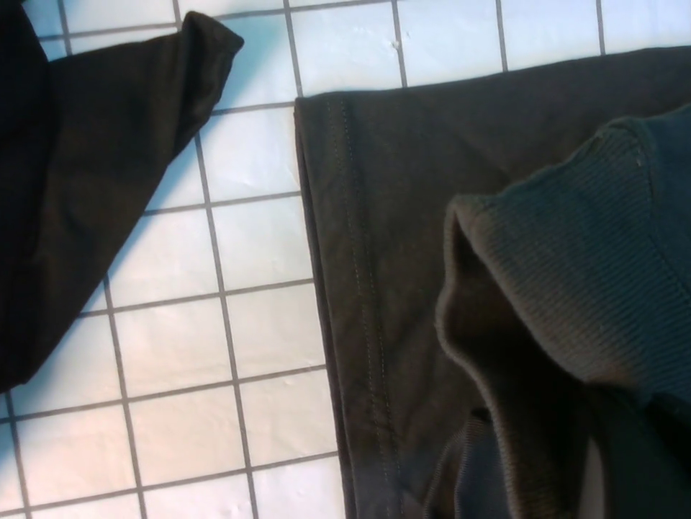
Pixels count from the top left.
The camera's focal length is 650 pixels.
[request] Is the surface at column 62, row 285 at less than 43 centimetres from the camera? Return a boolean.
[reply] True
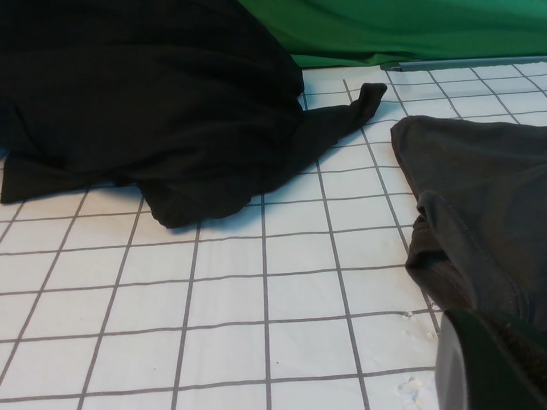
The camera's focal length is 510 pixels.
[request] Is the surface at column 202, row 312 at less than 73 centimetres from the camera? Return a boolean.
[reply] True
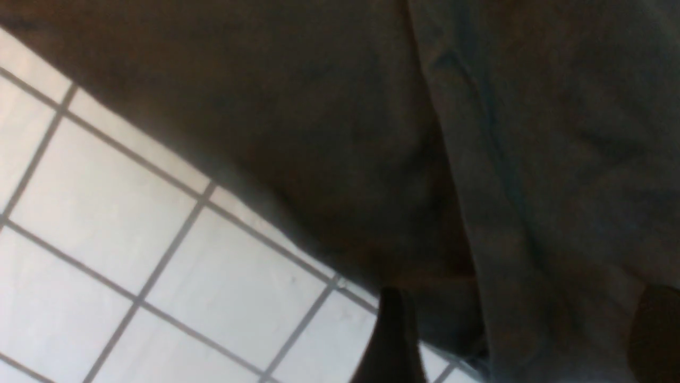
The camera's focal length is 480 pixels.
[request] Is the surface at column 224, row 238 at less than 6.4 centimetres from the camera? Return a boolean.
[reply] False
